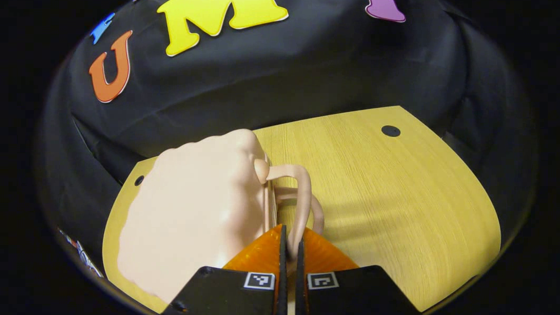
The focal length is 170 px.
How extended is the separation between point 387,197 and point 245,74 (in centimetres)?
44.1

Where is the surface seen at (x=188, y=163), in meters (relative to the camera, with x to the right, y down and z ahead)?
(-0.112, 0.007, 0.183)

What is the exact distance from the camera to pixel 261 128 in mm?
491

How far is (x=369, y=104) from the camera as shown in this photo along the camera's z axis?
17.50 inches

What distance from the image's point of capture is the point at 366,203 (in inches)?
9.93

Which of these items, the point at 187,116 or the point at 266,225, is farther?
the point at 187,116

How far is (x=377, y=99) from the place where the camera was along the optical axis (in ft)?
1.404

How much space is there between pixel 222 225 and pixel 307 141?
32.8cm

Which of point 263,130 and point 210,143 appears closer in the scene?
point 210,143

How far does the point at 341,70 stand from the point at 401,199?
0.375 m

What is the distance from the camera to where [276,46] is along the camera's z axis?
0.315m

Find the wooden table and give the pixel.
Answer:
(405, 204)

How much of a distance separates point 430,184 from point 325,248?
0.981 ft

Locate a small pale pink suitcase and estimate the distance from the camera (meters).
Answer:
(195,204), 0.141 meters

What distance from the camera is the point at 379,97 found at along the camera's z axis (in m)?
0.421

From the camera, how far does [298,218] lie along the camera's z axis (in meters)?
0.126

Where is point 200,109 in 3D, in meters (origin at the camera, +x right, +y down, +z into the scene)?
(-0.231, -0.157, 0.427)

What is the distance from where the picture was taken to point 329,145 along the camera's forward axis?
0.381 meters
